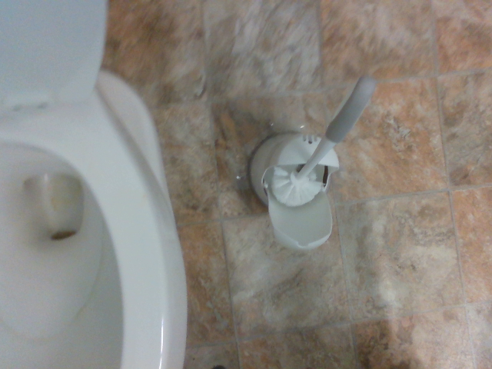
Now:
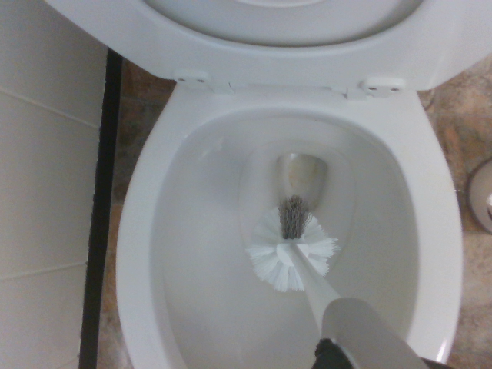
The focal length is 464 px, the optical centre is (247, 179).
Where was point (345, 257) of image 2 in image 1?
[101, 284]
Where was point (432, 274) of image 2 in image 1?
[139, 307]
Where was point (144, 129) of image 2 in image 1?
out of view
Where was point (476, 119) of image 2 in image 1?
[247, 101]
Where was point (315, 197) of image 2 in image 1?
[82, 215]
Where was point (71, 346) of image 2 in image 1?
out of view
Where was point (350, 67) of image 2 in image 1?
out of view
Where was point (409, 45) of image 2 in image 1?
[2, 72]
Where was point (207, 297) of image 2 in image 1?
out of view
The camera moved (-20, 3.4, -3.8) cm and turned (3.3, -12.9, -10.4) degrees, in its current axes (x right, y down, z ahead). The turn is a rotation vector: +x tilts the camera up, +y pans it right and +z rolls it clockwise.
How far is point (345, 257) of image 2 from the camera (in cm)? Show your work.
In image 1: (101, 284)
Lens distortion: small
Without the rotation = (101, 284) rotated by (-3.3, 12.9, 10.4) degrees = (190, 289)
Parallax in x = 190 - 345 = -155 px
Pixels from centre = 190 - 247 = -57 px
Depth = (focal length * move right - pixels from centre * move ahead) / parallax = (464 * (-20) - (-57) * (-3.8)) / (-155) = (-9280 - 216.6) / (-155) = -9496.6 / (-155) = 61.3 cm
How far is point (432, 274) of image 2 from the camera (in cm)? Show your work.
In image 1: (139, 307)
Lens distortion: small
Without the rotation = (139, 307) rotated by (-3.3, 12.9, 10.4) degrees = (221, 320)
Parallax in x = 221 - 432 = -211 px
Pixels from centre = 221 - 247 = -26 px
Depth = (focal length * move right - pixels from centre * move ahead) / parallax = (464 * (-20) - (-26) * (-3.8)) / (-211) = (-9280 - 98.8) / (-211) = -9378.8 / (-211) = 44.4 cm
